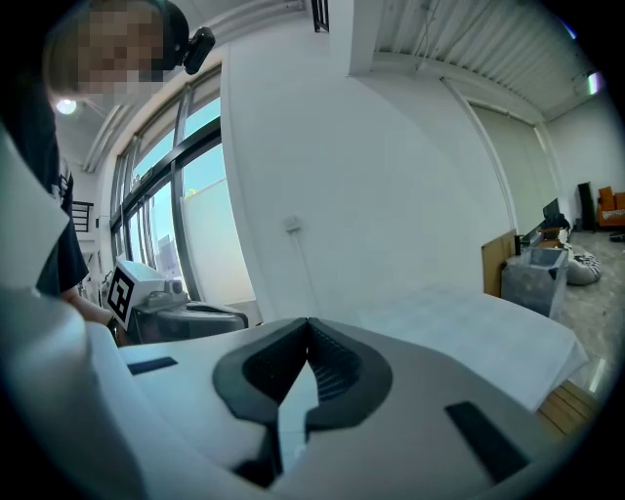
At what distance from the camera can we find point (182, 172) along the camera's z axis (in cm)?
133.1

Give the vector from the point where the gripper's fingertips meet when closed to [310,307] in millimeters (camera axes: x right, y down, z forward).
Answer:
(-6, 324, 786)

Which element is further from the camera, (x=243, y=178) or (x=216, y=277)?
(x=216, y=277)

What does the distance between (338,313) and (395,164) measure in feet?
3.350

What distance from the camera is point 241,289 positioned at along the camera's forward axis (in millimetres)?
1283

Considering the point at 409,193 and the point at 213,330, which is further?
the point at 409,193

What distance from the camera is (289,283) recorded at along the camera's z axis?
2.957ft

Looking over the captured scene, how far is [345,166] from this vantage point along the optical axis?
83.7 cm

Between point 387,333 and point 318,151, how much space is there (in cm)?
101.0

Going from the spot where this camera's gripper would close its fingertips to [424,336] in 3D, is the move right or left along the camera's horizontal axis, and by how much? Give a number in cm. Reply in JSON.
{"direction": "right", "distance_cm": 31.7}

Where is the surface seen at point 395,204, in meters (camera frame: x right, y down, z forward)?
(0.513, -0.262, 0.814)

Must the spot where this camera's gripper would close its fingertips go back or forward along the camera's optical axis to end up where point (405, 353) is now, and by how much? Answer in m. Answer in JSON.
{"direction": "back", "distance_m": 0.054}

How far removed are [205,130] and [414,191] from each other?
2111 mm

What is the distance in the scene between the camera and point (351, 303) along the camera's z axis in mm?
865

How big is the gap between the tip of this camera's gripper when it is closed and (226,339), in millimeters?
58

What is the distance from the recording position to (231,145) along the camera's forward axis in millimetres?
907

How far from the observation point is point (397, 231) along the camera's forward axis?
0.819 metres

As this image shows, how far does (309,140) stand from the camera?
0.852 meters

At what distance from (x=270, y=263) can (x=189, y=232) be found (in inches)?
46.37

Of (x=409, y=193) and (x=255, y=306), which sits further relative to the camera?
(x=255, y=306)

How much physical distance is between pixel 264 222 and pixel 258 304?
535 millimetres

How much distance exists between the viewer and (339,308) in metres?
0.874

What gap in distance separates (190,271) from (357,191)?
5.742 feet

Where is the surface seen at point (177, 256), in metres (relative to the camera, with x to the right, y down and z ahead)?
(-1.548, 0.102, 1.348)

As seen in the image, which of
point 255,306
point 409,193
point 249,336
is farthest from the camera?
point 255,306

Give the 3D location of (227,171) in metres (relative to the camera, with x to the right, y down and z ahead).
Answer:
(-0.611, -0.548, 0.908)

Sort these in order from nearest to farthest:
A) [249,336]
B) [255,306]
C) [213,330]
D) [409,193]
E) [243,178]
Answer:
[249,336]
[213,330]
[409,193]
[243,178]
[255,306]
